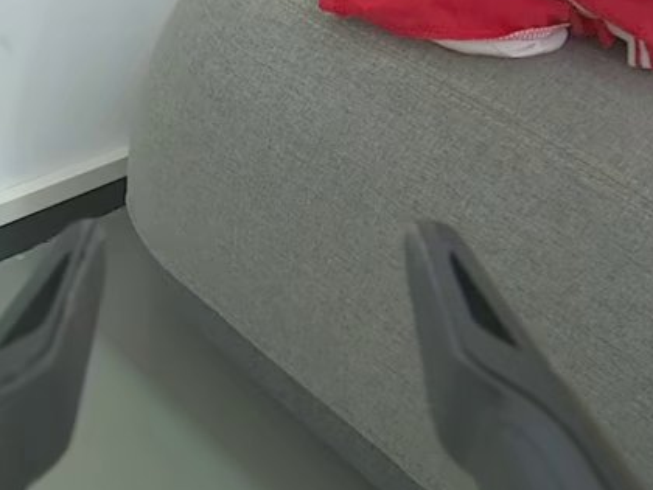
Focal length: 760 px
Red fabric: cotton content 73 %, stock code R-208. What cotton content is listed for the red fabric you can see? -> 73 %
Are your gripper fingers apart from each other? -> Yes, there is a wide gap between them.
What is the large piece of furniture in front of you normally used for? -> It is normally used for sitting on.
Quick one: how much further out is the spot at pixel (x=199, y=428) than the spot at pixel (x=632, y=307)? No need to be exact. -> 213 mm
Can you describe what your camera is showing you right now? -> A large piece of upholstered grey furniture, probably a sofa, fills most of the view, with red fabric with some white on it at the top. To the left there is a pale wall with a dark strip along its base above a smooth greenish-grey floor. Two grey gripper fingers, open and empty, reach in from the lower left and lower right.
